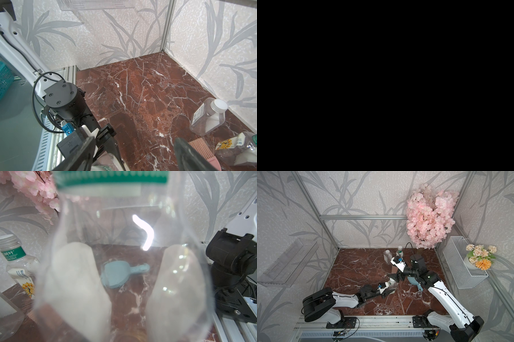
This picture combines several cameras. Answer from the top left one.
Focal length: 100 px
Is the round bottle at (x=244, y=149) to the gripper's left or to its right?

Going by the photo, right.

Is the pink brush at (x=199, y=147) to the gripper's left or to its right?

Going by the photo, right.

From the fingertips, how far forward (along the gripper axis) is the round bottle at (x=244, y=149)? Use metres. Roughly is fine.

The round bottle at (x=244, y=149) is 0.11 metres ahead.

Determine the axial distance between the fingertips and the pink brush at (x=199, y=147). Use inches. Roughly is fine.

That'd be 7 inches.

